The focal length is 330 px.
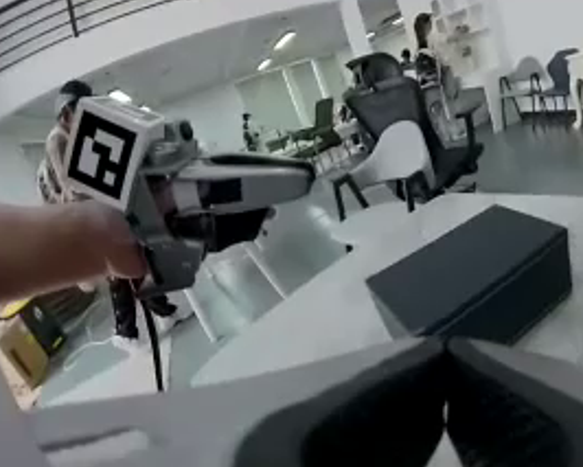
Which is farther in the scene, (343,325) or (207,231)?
(343,325)

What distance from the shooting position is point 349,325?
497mm

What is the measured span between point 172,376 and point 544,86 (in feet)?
14.302

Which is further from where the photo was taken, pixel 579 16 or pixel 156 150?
pixel 579 16

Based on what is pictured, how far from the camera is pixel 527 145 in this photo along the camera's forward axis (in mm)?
2575

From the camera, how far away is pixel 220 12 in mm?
4167

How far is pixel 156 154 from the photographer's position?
0.906 ft

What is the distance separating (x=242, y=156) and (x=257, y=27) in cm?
530.0

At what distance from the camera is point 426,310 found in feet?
0.995

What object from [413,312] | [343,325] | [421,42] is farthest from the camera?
[421,42]

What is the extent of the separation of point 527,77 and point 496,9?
96.1 centimetres

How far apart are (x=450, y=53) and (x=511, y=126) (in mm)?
1393

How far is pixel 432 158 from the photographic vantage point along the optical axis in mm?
1509

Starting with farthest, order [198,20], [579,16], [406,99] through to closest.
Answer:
1. [198,20]
2. [579,16]
3. [406,99]

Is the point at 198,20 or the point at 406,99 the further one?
the point at 198,20

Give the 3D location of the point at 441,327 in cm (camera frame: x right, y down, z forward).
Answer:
(13.0, 9.2, 28.3)

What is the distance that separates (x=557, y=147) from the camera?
2236 millimetres

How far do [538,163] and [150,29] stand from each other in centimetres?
487.3

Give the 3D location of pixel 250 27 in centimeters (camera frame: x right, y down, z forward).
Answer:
(-81.4, -297.7, 465.5)

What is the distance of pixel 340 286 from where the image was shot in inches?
23.68

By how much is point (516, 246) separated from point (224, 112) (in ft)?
26.061

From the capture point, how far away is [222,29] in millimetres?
4385

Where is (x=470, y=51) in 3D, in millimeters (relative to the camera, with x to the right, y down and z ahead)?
(2152, -2391, 3441)
